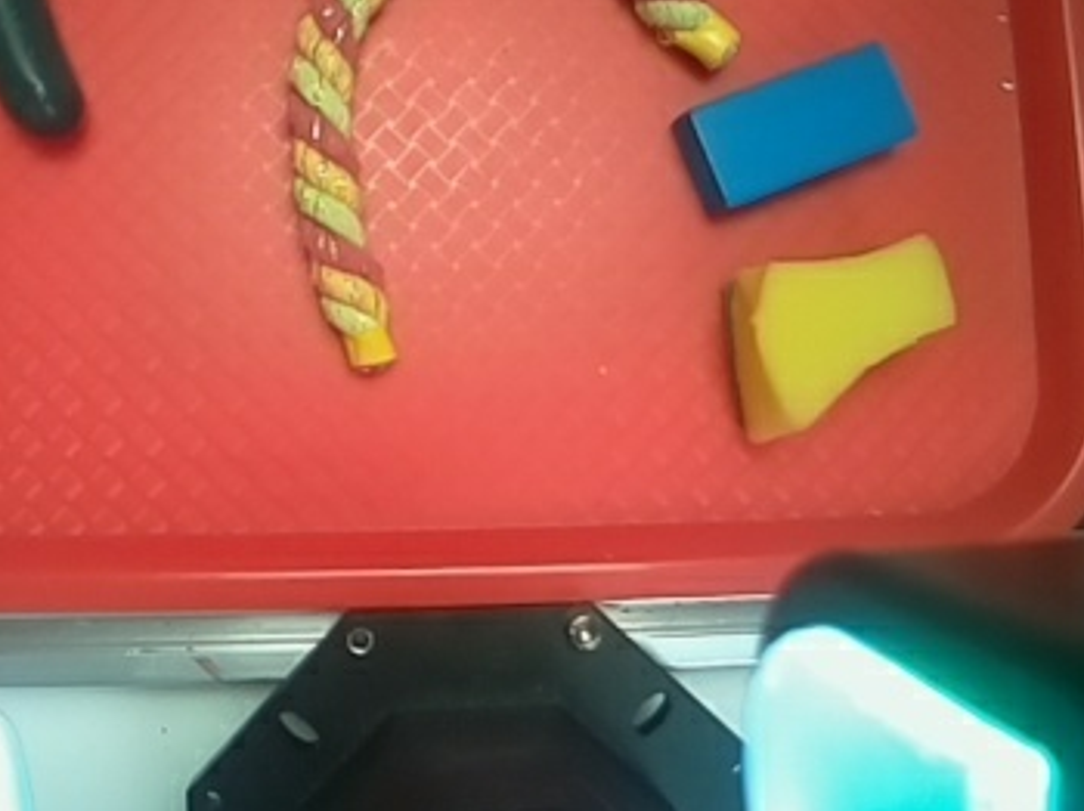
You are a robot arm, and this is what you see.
Q: If the image is read out row by row starting from the top, is the sponge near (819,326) reached before the blue block near (769,140)? Return JSON.
A: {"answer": "no"}
Q: If the items were numbered upward starting from the bottom of the picture, which of the blue block near (769,140) or the sponge gets the smaller number? Return JSON.
A: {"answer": "the sponge"}
